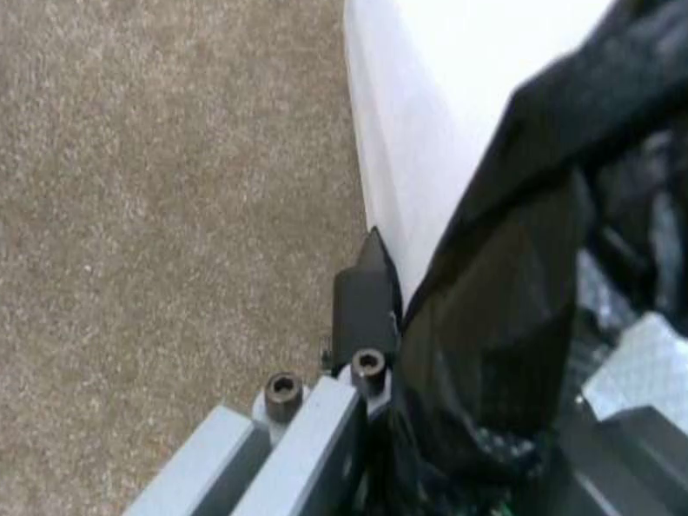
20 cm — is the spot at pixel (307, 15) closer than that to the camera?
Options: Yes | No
No
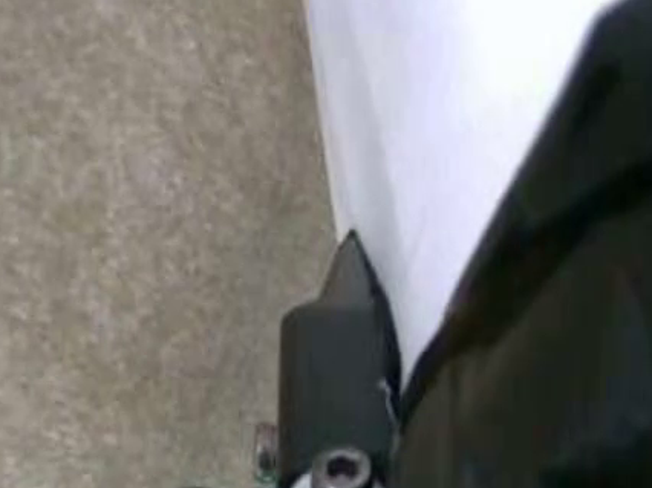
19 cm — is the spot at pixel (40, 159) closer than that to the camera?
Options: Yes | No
No
